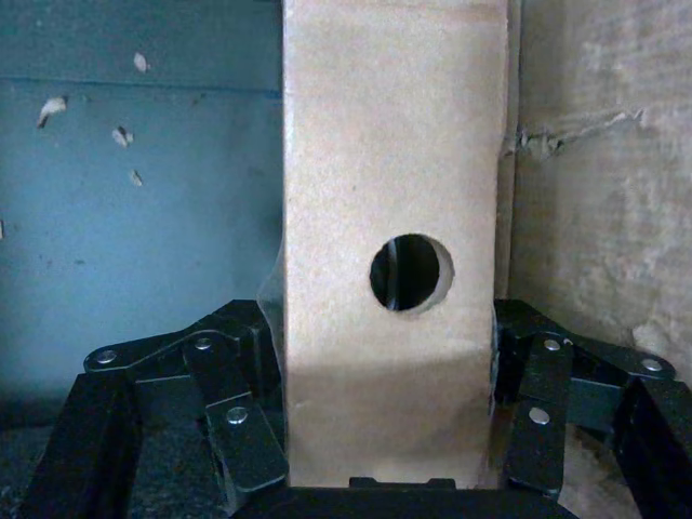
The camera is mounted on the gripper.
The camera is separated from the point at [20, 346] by 25.1 cm.
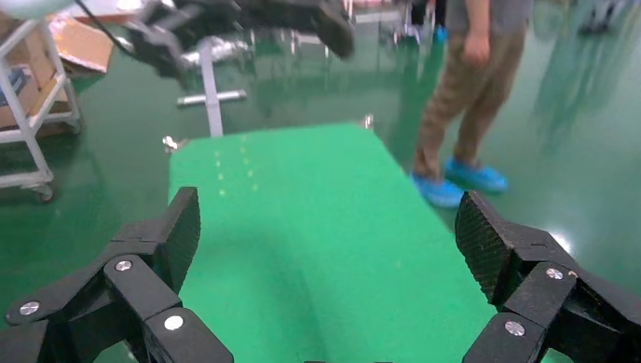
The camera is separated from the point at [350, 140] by 118.7 cm.
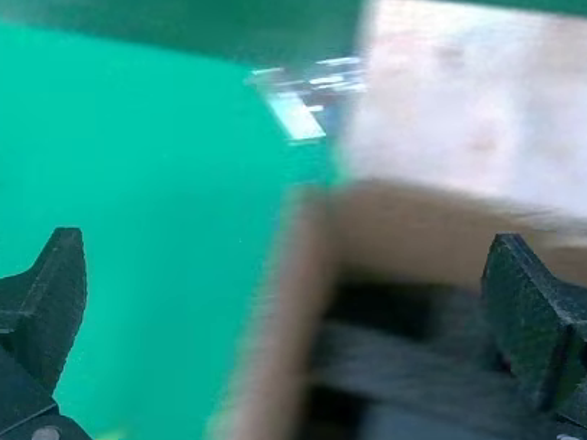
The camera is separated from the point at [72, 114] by 55.3 cm.
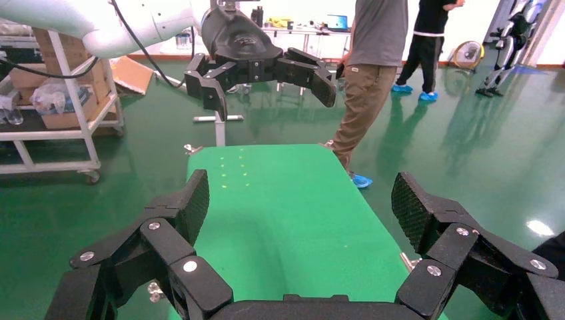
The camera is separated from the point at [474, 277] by 9.6 cm.
